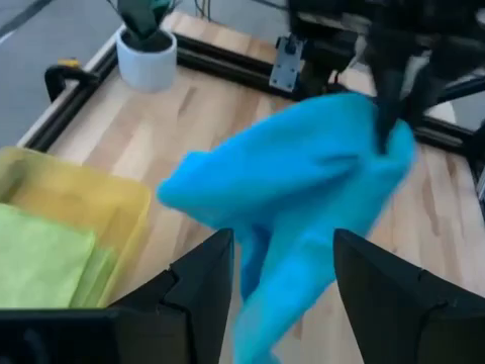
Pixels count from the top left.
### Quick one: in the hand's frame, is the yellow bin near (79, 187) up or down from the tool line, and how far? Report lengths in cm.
9.2 centimetres down

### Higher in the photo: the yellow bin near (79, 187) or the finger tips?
the yellow bin near (79, 187)

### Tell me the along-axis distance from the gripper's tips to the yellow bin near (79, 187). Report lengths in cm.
30.0 centimetres

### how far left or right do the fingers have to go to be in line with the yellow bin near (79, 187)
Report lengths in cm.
23.9 centimetres to the left

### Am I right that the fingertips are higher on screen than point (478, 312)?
yes

